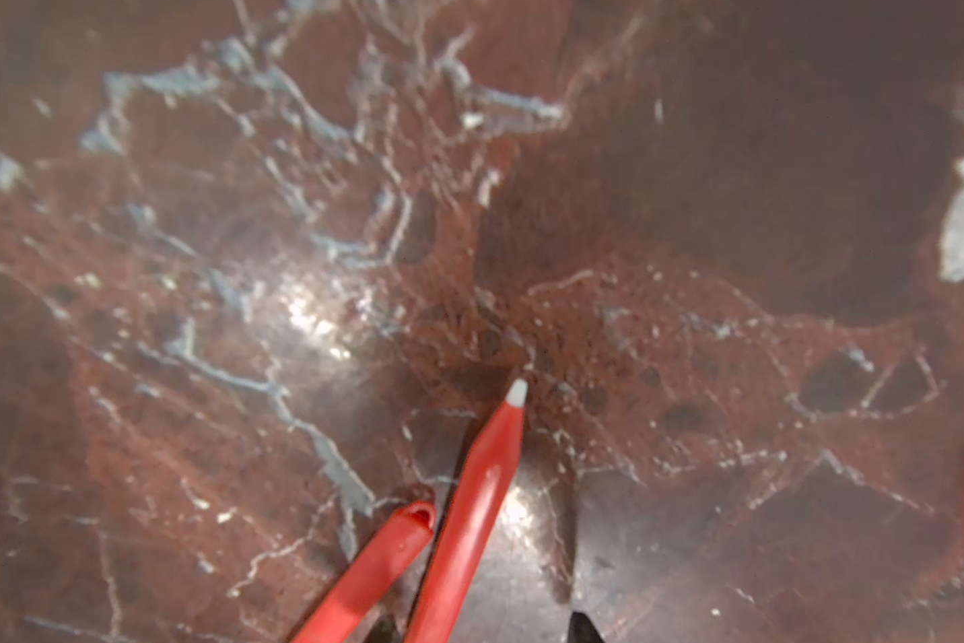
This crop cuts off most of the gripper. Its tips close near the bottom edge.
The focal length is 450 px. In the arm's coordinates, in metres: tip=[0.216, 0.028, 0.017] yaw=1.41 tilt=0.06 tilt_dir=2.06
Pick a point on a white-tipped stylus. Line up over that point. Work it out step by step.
White-tipped stylus: pixel (465, 520)
Where the gripper would land: (479, 606)
Offset right in the picture ≈ -0.002 m
Offset up in the picture ≈ 0.027 m
Picture right, in the arm's axes = (cos(yaw), sin(yaw)) = (cos(1.41), sin(1.41)) = (0.160, 0.987)
Picture up, in the arm's axes = (-sin(yaw), cos(yaw)) = (-0.987, 0.160)
Move = offset right × picture right + offset up × picture up = -0.002 × (0.160, 0.987) + 0.027 × (-0.987, 0.160) = (-0.027, 0.002) m
Target = tip + move = (0.216, 0.028) + (-0.027, 0.002) = (0.189, 0.030) m
Length of the move = √((-0.027)² + 0.002²) = 0.027 m
Lined up before moving (within 0.02 m)? 0.027 ≥ 0.02, so no
